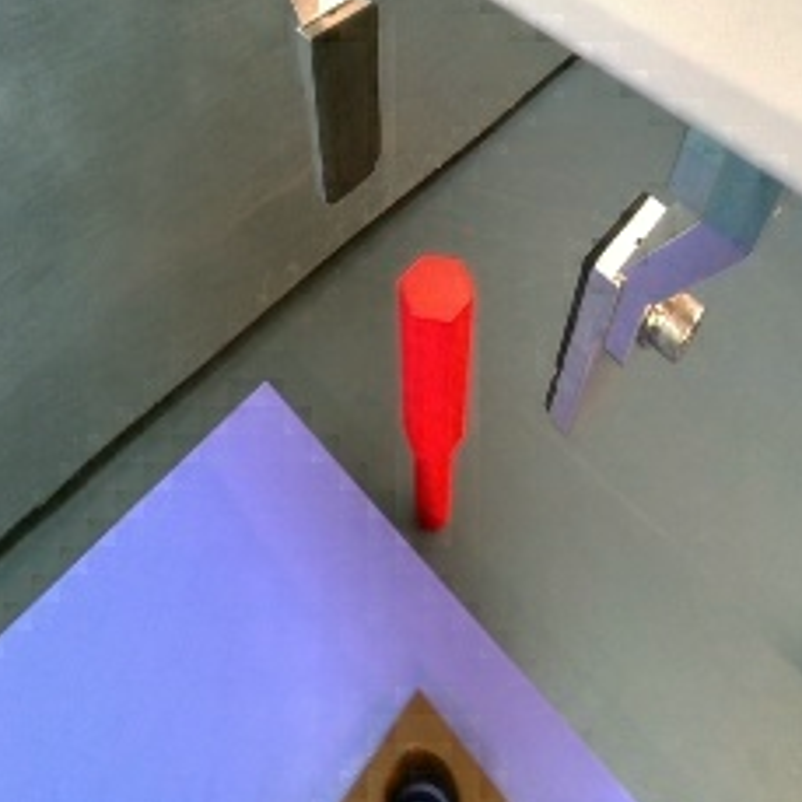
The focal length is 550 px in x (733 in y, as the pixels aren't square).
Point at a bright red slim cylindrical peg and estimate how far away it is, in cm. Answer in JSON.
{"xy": [439, 295], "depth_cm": 16.0}
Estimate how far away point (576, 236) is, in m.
0.325
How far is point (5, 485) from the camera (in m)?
0.230
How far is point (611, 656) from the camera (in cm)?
20.8
